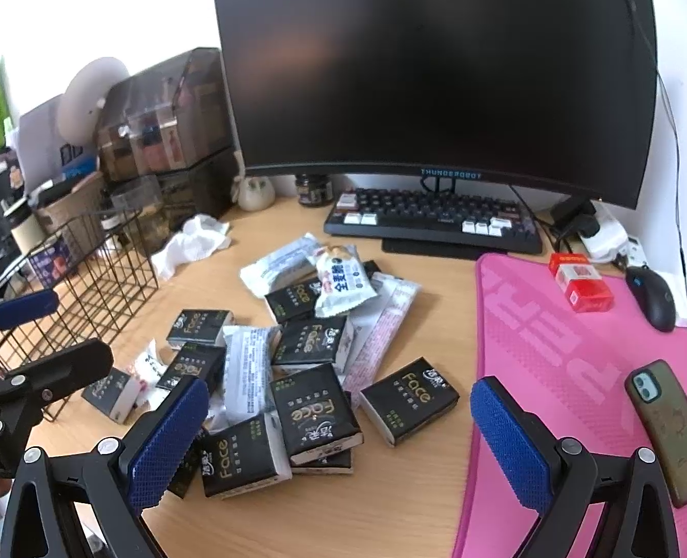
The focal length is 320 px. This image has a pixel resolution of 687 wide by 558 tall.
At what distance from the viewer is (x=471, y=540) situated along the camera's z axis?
0.446 ft

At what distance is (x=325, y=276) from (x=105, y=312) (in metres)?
0.33

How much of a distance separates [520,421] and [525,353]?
21.4cm

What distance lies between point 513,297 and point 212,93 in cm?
56.3

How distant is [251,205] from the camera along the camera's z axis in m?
0.55

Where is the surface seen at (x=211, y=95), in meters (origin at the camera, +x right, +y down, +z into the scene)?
(-0.231, -0.328, 0.457)

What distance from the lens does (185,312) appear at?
31.3 cm

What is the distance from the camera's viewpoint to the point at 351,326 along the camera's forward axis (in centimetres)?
27.0

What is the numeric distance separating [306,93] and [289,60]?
0.05m

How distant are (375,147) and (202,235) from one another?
0.947 ft

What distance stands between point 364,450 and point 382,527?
0.201 ft

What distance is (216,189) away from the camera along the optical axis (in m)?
0.53

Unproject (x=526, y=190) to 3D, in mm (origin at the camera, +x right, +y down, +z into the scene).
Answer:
(305, -148, 450)

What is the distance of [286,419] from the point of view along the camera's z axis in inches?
7.44

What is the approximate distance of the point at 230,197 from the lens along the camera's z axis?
1.893 feet

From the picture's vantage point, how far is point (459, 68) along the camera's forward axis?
266 millimetres

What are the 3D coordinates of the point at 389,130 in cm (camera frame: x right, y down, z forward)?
(5.3, -17.1, 33.4)

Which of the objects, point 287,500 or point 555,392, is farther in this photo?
point 555,392

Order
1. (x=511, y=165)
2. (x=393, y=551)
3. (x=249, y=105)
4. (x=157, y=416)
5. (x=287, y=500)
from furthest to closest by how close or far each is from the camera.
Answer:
(x=249, y=105) > (x=511, y=165) > (x=287, y=500) > (x=393, y=551) > (x=157, y=416)

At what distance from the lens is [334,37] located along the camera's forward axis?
27.4 cm

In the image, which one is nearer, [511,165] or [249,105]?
[511,165]

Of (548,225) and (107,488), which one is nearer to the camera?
(107,488)

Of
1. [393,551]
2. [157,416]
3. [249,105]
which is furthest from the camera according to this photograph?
[249,105]
